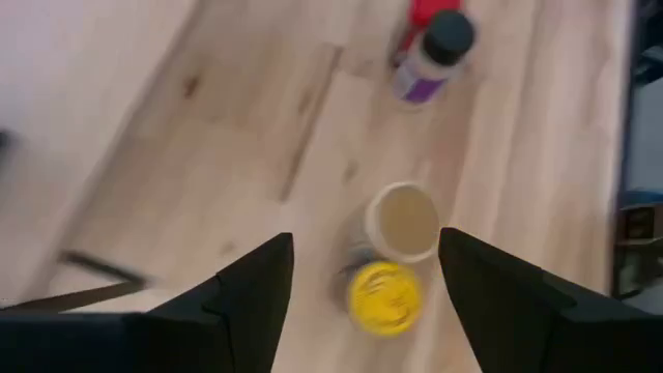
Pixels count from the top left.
Query: Can the hand, opened 10 centimetres, get around the yellow lid located at (385, 290)? Answer in JSON.
Result: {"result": true}
